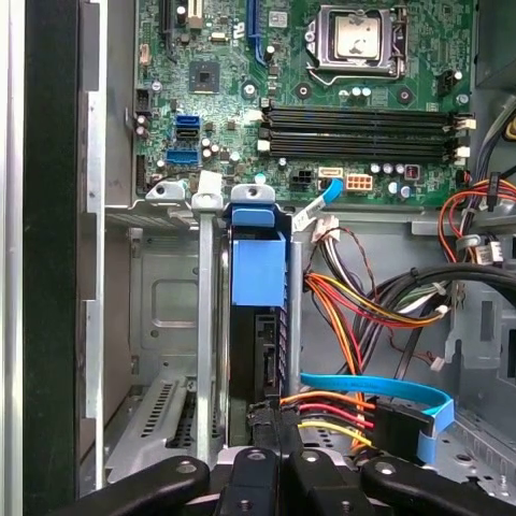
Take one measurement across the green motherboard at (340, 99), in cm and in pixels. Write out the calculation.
Real size ≈ 24.7 cm
Endpoints: (137, 93), (468, 104)
Size in pixels = √((468 − 137)² + (104 − 93)²) = 331 px
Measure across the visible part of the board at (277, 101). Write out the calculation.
Real size ≈ 23.7 cm
Endpoints: (149, 101), (467, 101)
Size in pixels = 467 − 149 = 318 px
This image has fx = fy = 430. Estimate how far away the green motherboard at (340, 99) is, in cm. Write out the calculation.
Distance = focal length × real size ÷ size in pixels = 430 × 24.7 ÷ 331 = 32.1 cm
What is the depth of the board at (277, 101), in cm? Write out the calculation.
Distance = focal length × real size ÷ size in pixels = 430 × 23.7 ÷ 318 = 32.0 cm
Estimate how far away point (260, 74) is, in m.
0.31
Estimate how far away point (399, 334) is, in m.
0.34
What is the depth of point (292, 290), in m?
0.18
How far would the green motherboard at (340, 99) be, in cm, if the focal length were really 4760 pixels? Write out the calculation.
Distance = focal length × real size ÷ size in pixels = 4760 × 24.7 ÷ 331 = 355.2 cm
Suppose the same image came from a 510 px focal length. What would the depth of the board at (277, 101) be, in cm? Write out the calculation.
Distance = focal length × real size ÷ size in pixels = 510 × 23.7 ÷ 318 = 38.0 cm
